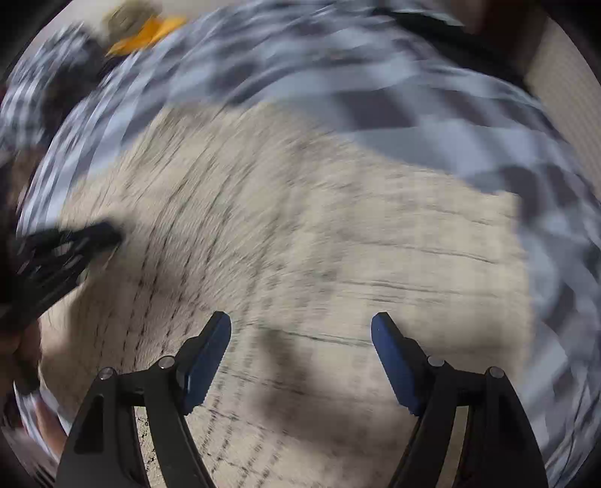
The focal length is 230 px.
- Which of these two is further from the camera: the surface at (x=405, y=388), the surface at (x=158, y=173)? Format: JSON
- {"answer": "surface at (x=158, y=173)"}
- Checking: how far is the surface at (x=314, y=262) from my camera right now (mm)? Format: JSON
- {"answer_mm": 131}
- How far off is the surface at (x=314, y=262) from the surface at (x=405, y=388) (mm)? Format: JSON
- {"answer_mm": 83}
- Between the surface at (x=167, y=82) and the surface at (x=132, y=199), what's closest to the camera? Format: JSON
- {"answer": "surface at (x=132, y=199)"}
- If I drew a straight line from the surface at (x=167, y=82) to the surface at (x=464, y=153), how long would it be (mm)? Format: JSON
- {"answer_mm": 425}
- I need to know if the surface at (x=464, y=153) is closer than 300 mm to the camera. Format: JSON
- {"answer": true}
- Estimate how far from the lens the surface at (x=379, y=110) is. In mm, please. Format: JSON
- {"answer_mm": 176}
